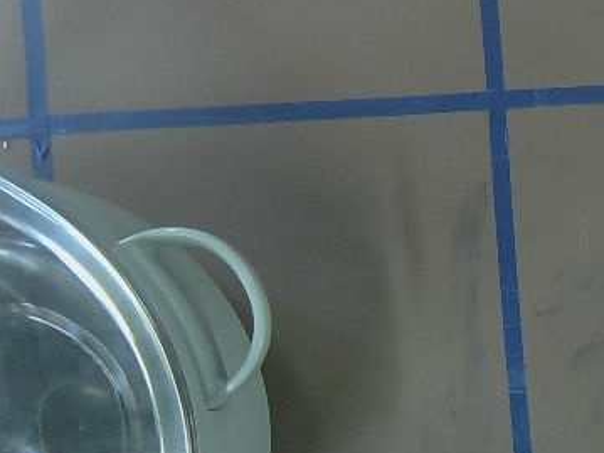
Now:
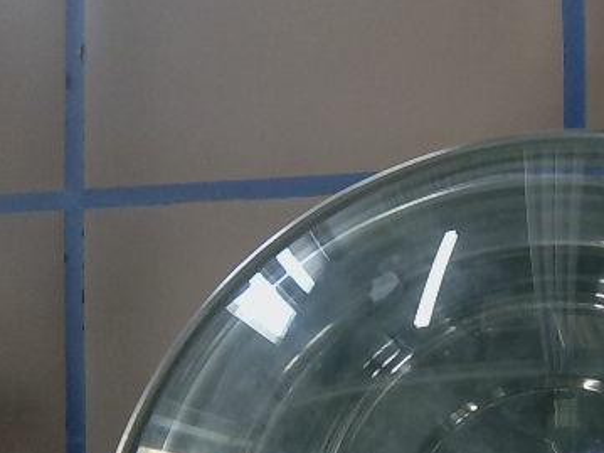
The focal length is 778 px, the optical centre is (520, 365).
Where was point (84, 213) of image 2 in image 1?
out of view
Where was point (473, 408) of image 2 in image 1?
out of view
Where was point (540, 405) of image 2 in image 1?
out of view
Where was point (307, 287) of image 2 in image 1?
out of view
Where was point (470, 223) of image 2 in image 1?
out of view
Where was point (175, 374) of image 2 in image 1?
out of view
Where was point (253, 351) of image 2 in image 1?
out of view
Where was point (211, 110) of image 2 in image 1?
out of view
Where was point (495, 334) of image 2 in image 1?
out of view
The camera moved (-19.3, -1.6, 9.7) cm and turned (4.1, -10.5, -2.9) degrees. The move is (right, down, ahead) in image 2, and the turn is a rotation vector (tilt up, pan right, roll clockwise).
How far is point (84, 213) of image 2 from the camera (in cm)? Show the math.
Match in image 1: out of view, so can't triangulate
Depth ≈ 37.7 cm
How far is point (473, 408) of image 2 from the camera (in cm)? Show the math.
Match in image 1: out of view, so can't triangulate
Depth ≈ 24.6 cm
